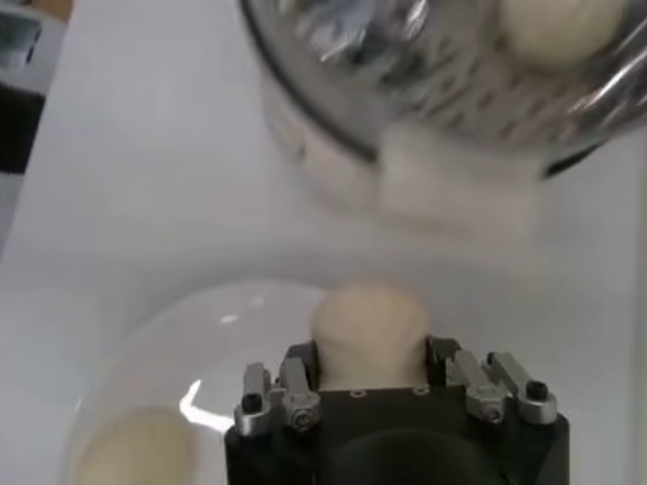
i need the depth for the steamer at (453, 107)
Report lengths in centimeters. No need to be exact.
28 centimetres
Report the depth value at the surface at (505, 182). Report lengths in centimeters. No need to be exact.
22 centimetres
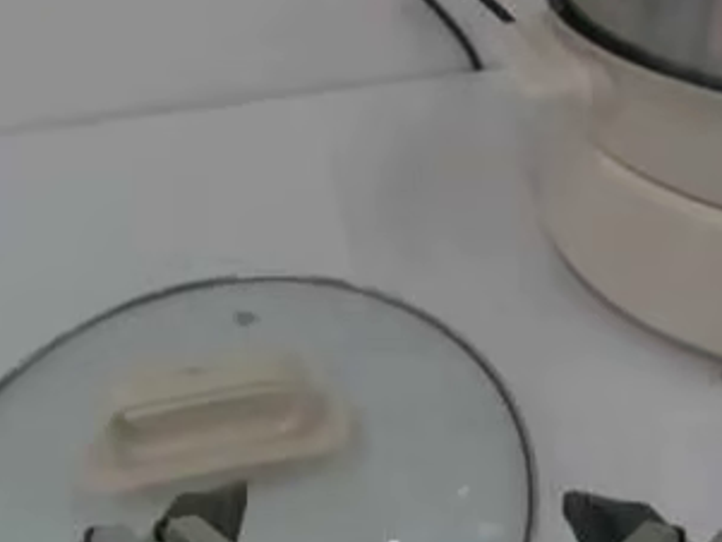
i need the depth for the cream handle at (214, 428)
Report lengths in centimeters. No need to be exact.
33 centimetres
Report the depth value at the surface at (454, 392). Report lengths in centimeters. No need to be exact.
39 centimetres
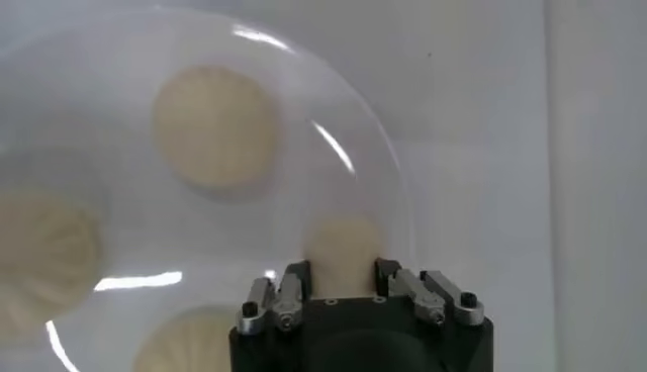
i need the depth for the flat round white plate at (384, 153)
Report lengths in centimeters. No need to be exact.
28 centimetres
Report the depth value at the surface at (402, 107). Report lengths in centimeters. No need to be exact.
30 centimetres
